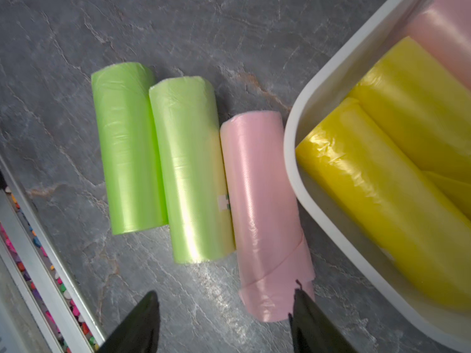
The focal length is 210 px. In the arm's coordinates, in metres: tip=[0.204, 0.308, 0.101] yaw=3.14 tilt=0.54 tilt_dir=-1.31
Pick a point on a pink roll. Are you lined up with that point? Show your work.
Pink roll: pixel (273, 254)
Where the gripper would land: (235, 270)
Gap right in the picture ~ 0.025 m
Gap up in the picture ~ 0.013 m
Picture right, in the arm's axes = (cos(yaw), sin(yaw)) = (cos(3.14), sin(3.14)) = (-1.000, 0.002)
Picture up, in the arm's axes = (-sin(yaw), cos(yaw)) = (-0.002, -1.000)
Move = gap right * picture right + gap up * picture up = 0.025 * (-1.000, 0.002) + 0.013 * (-0.002, -1.000) = (-0.025, -0.013) m
New position = tip + move = (0.204, 0.308) + (-0.025, -0.013) = (0.179, 0.295) m
Distance to move = sqrt((-0.025)**2 + (-0.013)**2) = 0.028 m
Lined up (within 0.02 m)? 0.028 >= 0.02, so no
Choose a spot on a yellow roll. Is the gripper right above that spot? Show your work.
Yellow roll: pixel (444, 254)
Where the gripper would land: (235, 270)
Gap right in the picture ~ 0.117 m
Gap up in the picture ~ 0.017 m
Picture right, in the arm's axes = (cos(yaw), sin(yaw)) = (cos(3.14), sin(3.14)) = (-1.000, 0.002)
Picture up, in the arm's axes = (-sin(yaw), cos(yaw)) = (-0.002, -1.000)
Move = gap right * picture right + gap up * picture up = 0.117 * (-1.000, 0.002) + 0.017 * (-0.002, -1.000) = (-0.117, -0.017) m
New position = tip + move = (0.204, 0.308) + (-0.117, -0.017) = (0.087, 0.291) m
Distance to move = sqrt((-0.117)**2 + (-0.017)**2) = 0.118 m
Lined up (within 0.02 m)? 0.118 >= 0.02, so no
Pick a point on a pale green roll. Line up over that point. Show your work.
Pale green roll: pixel (183, 100)
Where the gripper would land: (235, 270)
Gap right in the picture ~ -0.038 m
Gap up in the picture ~ 0.111 m
Picture right, in the arm's axes = (cos(yaw), sin(yaw)) = (cos(3.14), sin(3.14)) = (-1.000, 0.002)
Picture up, in the arm's axes = (-sin(yaw), cos(yaw)) = (-0.002, -1.000)
Move = gap right * picture right + gap up * picture up = -0.038 * (-1.000, 0.002) + 0.111 * (-0.002, -1.000) = (0.038, -0.111) m
New position = tip + move = (0.204, 0.308) + (0.038, -0.111) = (0.242, 0.197) m
Distance to move = sqrt(0.038**2 + (-0.111)**2) = 0.117 m
Lined up already (within 0.02 m)? 0.117 >= 0.02, so no
